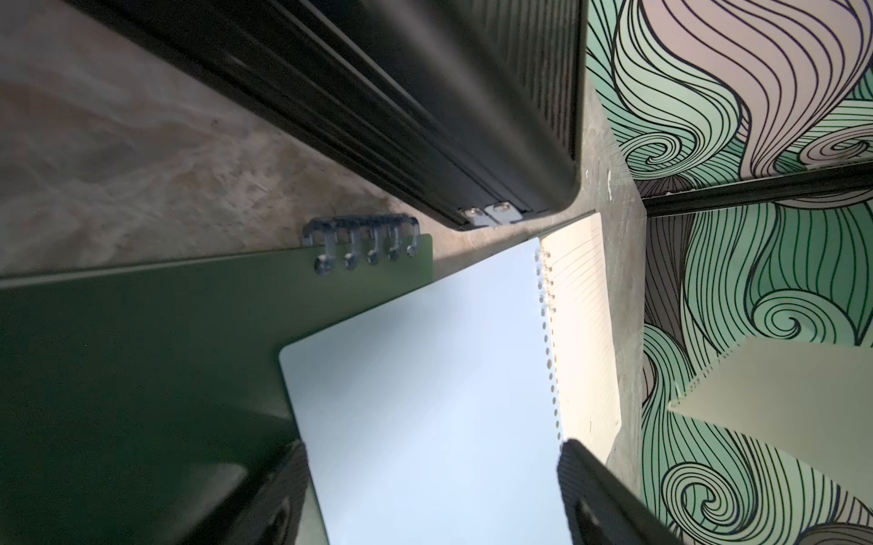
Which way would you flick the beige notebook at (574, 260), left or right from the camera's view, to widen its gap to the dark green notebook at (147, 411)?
Right.
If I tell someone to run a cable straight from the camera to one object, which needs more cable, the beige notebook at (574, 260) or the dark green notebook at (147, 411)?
The beige notebook.
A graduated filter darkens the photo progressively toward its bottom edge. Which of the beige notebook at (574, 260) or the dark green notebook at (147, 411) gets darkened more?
The dark green notebook.
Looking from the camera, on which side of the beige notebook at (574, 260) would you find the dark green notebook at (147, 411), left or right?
Left.
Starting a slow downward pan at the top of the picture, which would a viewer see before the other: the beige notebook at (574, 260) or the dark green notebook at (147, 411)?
The beige notebook.
